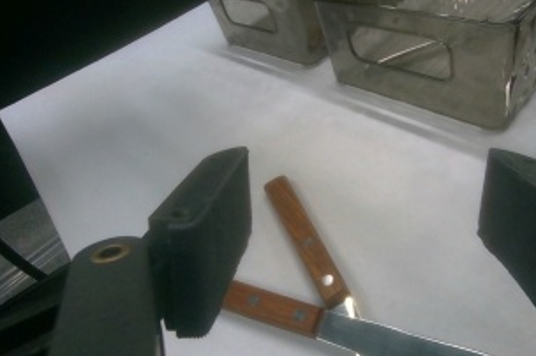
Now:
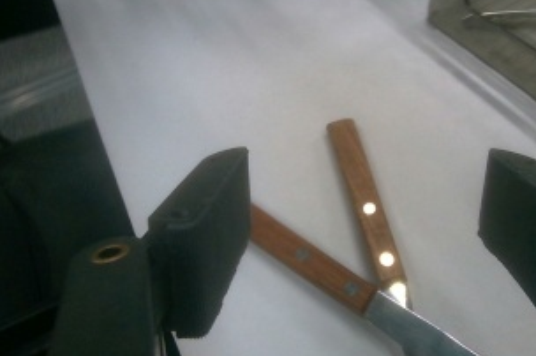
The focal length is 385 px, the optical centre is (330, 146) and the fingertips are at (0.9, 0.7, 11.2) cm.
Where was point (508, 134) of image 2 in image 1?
[421, 147]
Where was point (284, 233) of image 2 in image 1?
[238, 287]
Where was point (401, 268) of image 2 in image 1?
[343, 284]
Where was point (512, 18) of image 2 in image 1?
[405, 57]
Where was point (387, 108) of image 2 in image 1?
[314, 158]
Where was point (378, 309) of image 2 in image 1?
[328, 326]
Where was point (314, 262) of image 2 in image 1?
[265, 302]
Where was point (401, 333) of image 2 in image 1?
[351, 342]
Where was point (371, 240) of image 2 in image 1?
[311, 268]
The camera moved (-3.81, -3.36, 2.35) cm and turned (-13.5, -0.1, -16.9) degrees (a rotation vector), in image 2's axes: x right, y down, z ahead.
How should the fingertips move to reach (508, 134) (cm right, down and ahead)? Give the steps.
In image 1: (421, 147)
Lens distortion: small
Corrected for the turn = (421, 147) rotated by (13.5, 0.1, 16.9) degrees = (433, 83)
Shift in x = 433 − 508 = -75 px
Pixels from centre = 433 − 330 = 103 px
Depth = (focal length × move right − pixels from centre × move ahead) / shift = (385 × (-3.81) − 103 × 2.35) / (-75) = (-1466.85 − 242.05) / (-75) = -1708.9 / (-75) = 22.8 cm
Right of the camera = (x − centre x) × depth / focal length = (508 − 330) × 22.8 / 385 = 10.5 cm
Down from the camera = (y − centre y) × depth / focal length = (134 − 146) × 22.8 / 385 = -0.7 cm
From the fingertips = (right, down, depth) − fingertips = (10.5, -0.7, 22.8) − (0.9, 0.7, 11.2) = (9.6, -1.4, 11.6) cm
Between the fingers? no
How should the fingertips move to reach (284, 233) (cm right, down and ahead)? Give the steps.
In image 1: (238, 287)
Lens distortion: small
Corrected for the turn = (238, 287) rotated by (13.5, 0.1, 16.9) degrees = (221, 161)
Shift in y = 161 − 233 = -72 px
Pixels from centre = 161 − 146 = 15 px
Depth = (focal length × move down − pixels from centre × move ahead) / shift = (385 × (-3.36) − 15 × 2.35) / (-72) = (-1293.6 − 35.25) / (-72) = -1328.85 / (-72) = 18.5 cm
Right of the camera = (x − centre x) × depth / focal length = (284 − 330) × 18.5 / 385 = -2.2 cm
Down from the camera = (y − centre y) × depth / focal length = (233 − 146) × 18.5 / 385 = 4.2 cm
From the fingertips = (right, down, depth) − fingertips = (-2.2, 4.2, 18.5) − (0.9, 0.7, 11.2) = (-3.1, 3.5, 7.3) cm
Between the fingers? no
